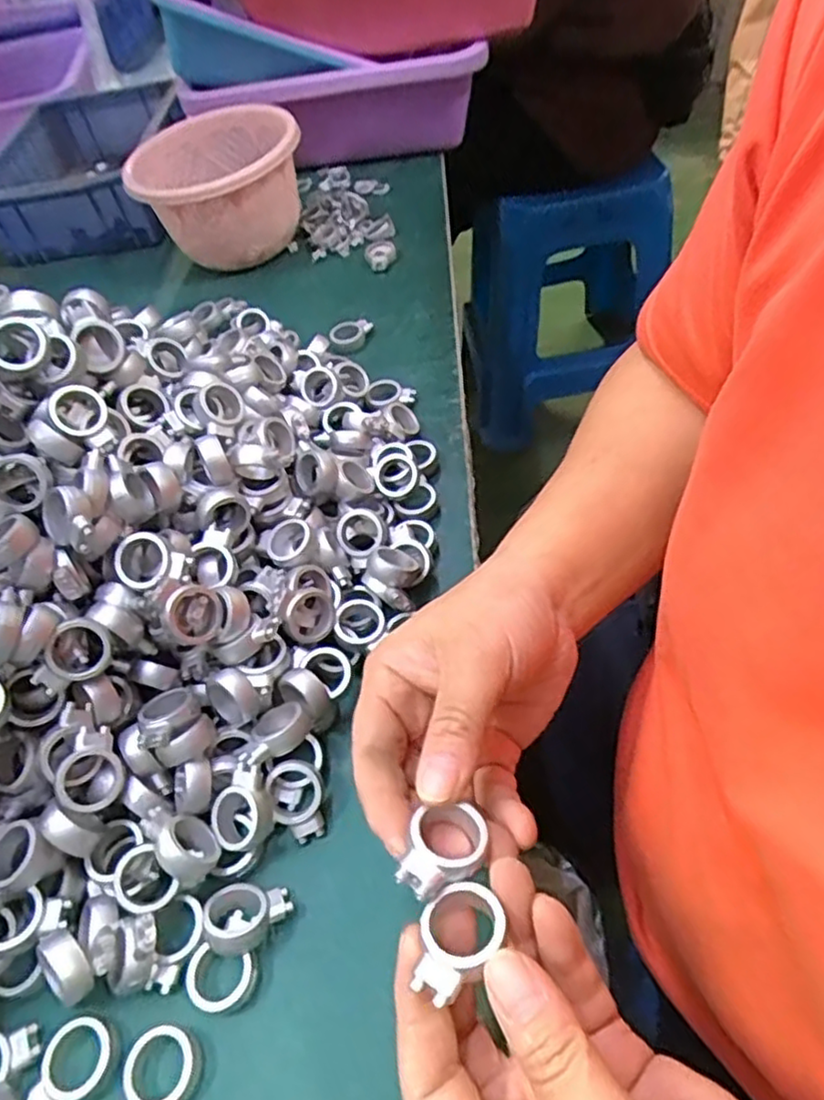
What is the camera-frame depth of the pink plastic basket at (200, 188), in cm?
55.2
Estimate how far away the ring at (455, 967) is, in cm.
20.1
